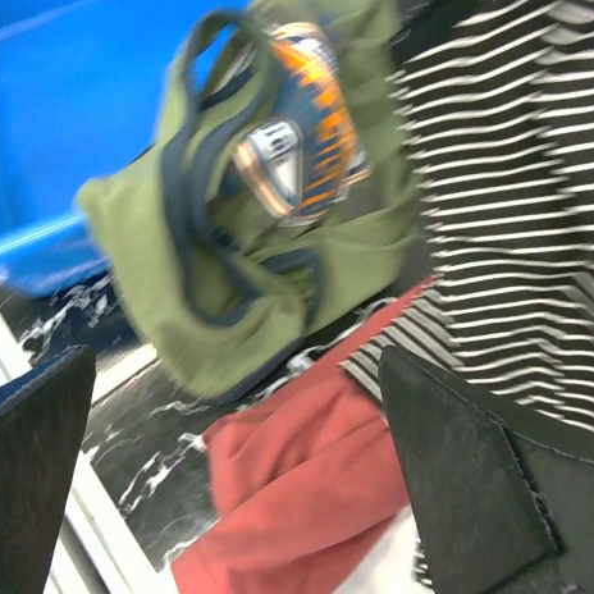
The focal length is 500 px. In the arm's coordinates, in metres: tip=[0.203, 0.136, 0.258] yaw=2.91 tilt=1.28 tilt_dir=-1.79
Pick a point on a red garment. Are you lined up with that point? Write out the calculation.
Red garment: pixel (306, 478)
Where the gripper would land, going straight down: (252, 443)
Error right in the image ≈ 0.034 m
Error up in the image ≈ -0.023 m
Image right, in the arm's axes = (cos(yaw), sin(yaw)) = (cos(2.91), sin(2.91)) = (-0.973, 0.230)
Image up, in the arm's axes = (-sin(yaw), cos(yaw)) = (-0.230, -0.973)
Move = error right * image right + error up * image up = 0.034 * (-0.973, 0.230) + (-0.023) * (-0.230, -0.973) = (-0.028, 0.030) m
Goal = tip + move = (0.203, 0.136) + (-0.028, 0.030) = (0.175, 0.166) m
Distance to move = sqrt((-0.028)^2 + 0.030^2) = 0.041 m
Lined up (within 0.02 m)? 0.041 >= 0.02, so no
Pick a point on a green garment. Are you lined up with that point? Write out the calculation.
Green garment: pixel (224, 286)
Where the gripper would land, going straight down: (252, 443)
Error right in the image ≈ -0.020 m
Error up in the image ≈ 0.109 m
Image right, in the arm's axes = (cos(yaw), sin(yaw)) = (cos(2.91), sin(2.91)) = (-0.973, 0.230)
Image up, in the arm's axes = (-sin(yaw), cos(yaw)) = (-0.230, -0.973)
Move = error right * image right + error up * image up = -0.020 * (-0.973, 0.230) + 0.109 * (-0.230, -0.973) = (-0.006, -0.111) m
Goal = tip + move = (0.203, 0.136) + (-0.006, -0.111) = (0.197, 0.025) m
Distance to move = sqrt((-0.006)^2 + (-0.111)^2) = 0.111 m
Lined up (within 0.02 m)? 0.111 >= 0.02, so no
